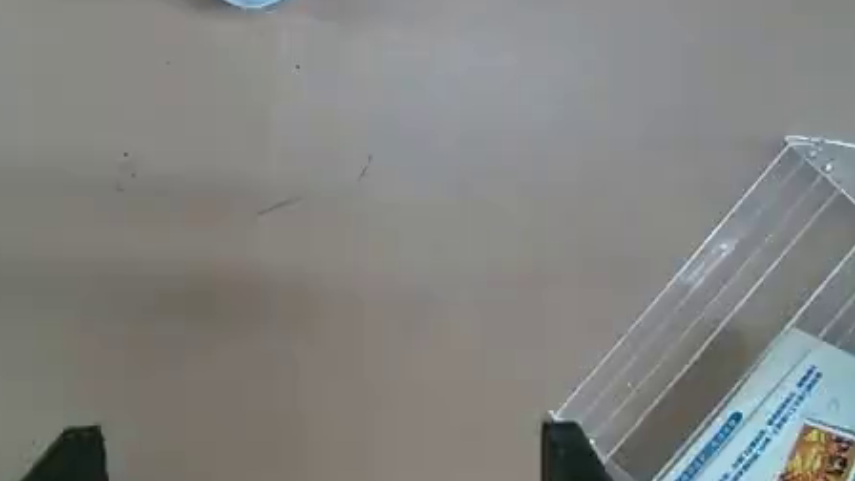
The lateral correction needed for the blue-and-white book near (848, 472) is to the right.
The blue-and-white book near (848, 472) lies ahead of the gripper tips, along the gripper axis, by 283 mm.
